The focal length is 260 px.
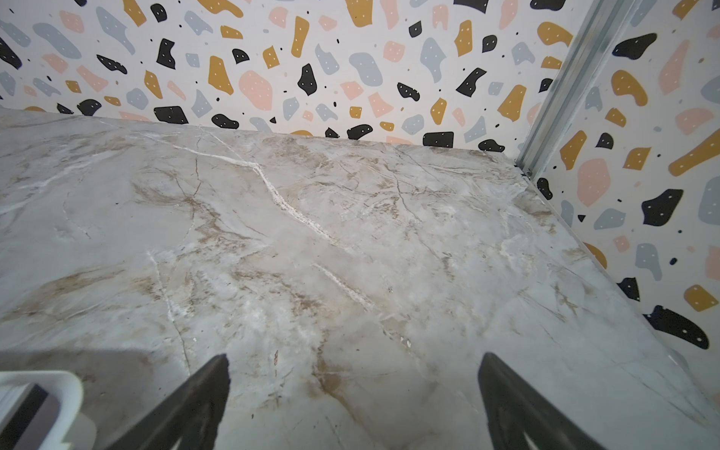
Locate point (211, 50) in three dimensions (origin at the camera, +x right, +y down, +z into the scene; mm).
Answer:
(-237, -261, 400)

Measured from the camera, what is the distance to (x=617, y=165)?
0.339 meters

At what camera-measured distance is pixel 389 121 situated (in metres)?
0.458

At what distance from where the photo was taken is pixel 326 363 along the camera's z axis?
0.596 ft

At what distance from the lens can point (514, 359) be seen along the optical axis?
19.6 centimetres

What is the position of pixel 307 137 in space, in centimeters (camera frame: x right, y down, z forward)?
(-9.3, -14.4, 44.5)

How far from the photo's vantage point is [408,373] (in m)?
0.182

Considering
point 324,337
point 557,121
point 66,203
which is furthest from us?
point 557,121

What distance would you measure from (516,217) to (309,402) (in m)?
0.305

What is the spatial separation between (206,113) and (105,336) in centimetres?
39.7

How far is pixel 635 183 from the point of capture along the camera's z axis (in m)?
0.316

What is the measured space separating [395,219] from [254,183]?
0.188 meters

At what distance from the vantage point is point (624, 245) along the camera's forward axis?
0.321m

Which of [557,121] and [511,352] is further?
[557,121]

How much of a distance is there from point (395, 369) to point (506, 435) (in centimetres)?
10.8

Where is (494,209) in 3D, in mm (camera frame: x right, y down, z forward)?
(174, -19, 336)

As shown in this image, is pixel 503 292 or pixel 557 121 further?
pixel 557 121

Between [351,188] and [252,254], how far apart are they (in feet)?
0.501

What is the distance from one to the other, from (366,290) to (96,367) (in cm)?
19.4

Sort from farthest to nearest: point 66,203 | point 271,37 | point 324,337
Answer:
point 271,37 > point 66,203 > point 324,337

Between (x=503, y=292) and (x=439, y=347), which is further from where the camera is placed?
(x=503, y=292)

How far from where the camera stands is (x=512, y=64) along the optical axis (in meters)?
0.402

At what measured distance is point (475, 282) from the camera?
0.807ft
